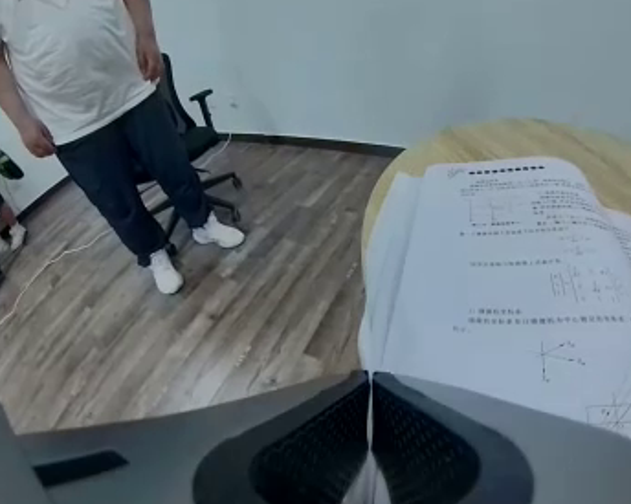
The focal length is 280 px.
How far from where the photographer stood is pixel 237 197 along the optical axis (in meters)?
1.745

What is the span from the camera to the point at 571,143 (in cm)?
29.0

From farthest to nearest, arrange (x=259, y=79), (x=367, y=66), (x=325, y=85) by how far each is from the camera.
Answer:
(x=259, y=79) > (x=325, y=85) > (x=367, y=66)

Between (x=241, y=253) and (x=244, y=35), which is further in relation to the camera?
(x=244, y=35)

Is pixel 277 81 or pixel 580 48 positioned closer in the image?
pixel 580 48

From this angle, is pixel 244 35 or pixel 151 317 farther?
pixel 244 35

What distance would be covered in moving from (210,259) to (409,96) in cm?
140.8

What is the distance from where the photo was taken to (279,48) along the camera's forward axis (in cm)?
158.2

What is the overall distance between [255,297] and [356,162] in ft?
3.685

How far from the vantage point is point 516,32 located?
2.778 ft

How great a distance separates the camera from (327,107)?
1730mm

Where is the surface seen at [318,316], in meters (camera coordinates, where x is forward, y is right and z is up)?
(1.043, 0.007, -0.243)

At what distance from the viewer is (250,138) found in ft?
7.456

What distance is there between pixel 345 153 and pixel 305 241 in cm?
88.6

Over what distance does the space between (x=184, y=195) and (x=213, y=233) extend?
27.0 centimetres

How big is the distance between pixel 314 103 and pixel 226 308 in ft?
4.663

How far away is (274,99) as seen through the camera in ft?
6.222

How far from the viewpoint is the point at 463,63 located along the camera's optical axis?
109.8cm

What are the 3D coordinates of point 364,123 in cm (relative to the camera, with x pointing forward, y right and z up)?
(167.8, 29.7, 84.0)

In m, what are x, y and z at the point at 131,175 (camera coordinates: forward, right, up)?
(0.974, -0.710, 0.280)

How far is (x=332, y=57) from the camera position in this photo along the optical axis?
4.788 feet

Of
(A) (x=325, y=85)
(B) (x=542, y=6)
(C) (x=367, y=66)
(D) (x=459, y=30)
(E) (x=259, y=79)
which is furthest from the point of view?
(E) (x=259, y=79)

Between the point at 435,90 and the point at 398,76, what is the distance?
225 millimetres
